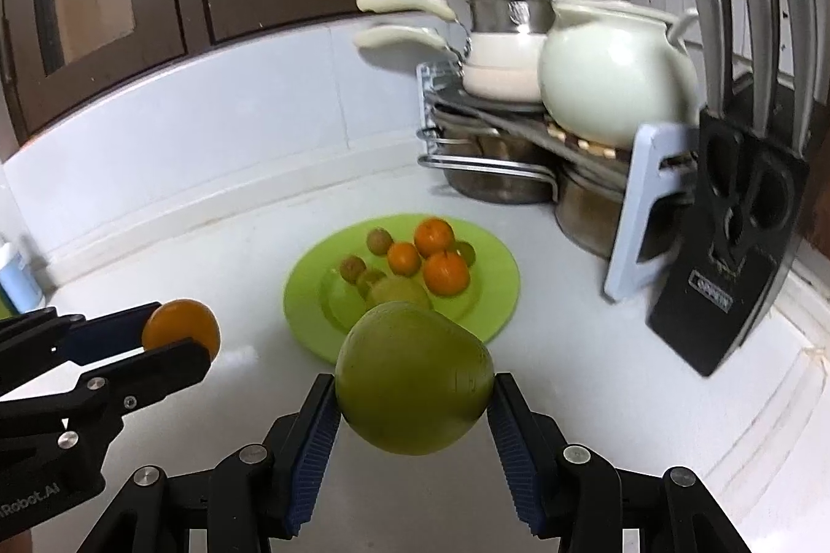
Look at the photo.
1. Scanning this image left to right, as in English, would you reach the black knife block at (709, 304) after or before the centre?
after
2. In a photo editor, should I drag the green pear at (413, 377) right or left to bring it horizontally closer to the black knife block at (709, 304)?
right
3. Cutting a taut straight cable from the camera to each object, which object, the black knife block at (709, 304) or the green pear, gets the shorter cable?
the green pear
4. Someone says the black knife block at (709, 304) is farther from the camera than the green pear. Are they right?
yes
